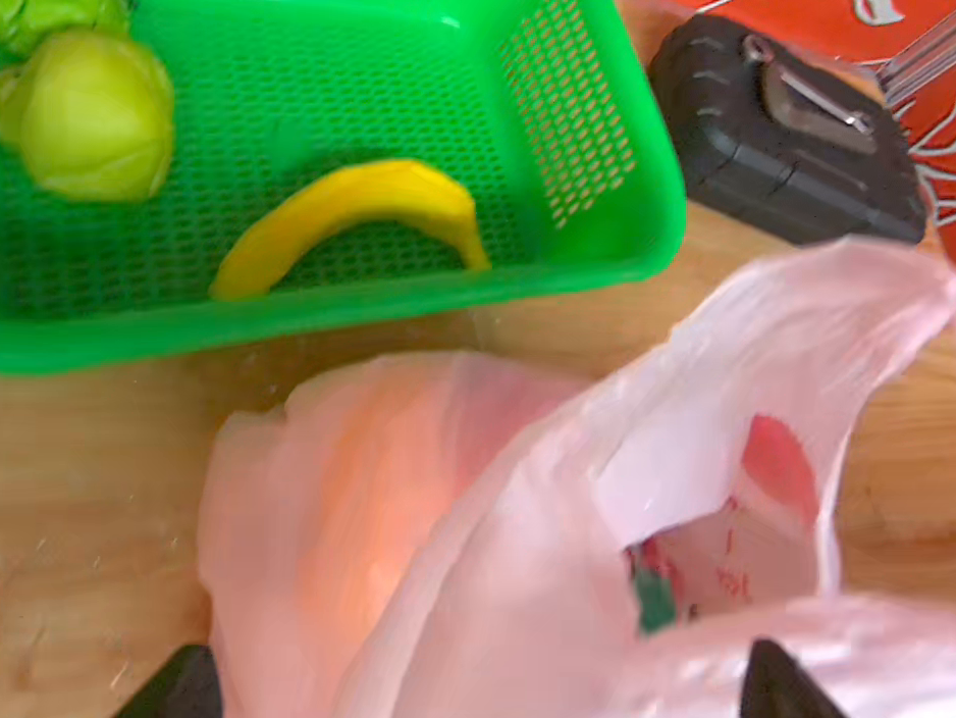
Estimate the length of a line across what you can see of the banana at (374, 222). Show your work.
True size ≈ 13.2 cm
Edge pixels: (238, 239), (475, 210)
Size in pixels = √((475 − 238)² + (239 − 210)²) = 239 px
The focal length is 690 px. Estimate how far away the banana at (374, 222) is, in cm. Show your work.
Depth = focal length × true size ÷ size in pixels = 690 × 13.2 ÷ 239 = 38.1 cm
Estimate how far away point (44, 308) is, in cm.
30.5
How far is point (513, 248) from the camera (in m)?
0.439
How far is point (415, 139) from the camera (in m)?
0.435
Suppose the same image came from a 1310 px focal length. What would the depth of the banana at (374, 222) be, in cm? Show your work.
Depth = focal length × true size ÷ size in pixels = 1310 × 13.2 ÷ 239 = 72.4 cm
